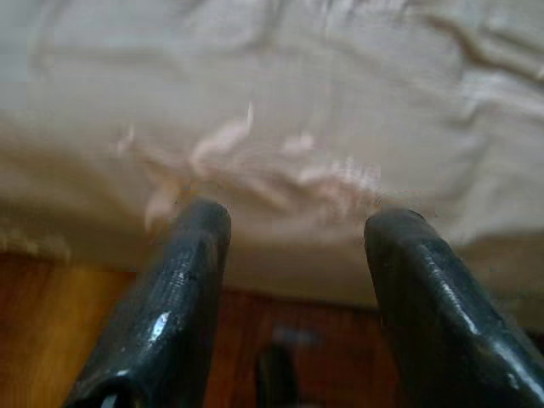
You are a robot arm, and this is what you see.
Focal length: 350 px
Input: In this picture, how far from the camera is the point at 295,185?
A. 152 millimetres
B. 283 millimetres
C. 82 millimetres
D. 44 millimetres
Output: B
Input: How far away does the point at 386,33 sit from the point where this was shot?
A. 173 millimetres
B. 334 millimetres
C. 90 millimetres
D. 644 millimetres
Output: B
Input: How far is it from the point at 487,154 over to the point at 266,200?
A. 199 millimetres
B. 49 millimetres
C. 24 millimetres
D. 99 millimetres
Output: A
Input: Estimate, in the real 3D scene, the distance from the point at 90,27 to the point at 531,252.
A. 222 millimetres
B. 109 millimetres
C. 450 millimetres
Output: C
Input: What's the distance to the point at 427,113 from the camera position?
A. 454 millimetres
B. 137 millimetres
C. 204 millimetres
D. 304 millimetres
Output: D
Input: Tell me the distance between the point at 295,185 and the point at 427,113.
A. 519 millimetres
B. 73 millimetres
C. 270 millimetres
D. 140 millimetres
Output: D
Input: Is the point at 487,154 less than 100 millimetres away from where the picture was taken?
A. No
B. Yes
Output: A
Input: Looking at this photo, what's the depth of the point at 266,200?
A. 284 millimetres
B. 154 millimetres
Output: A
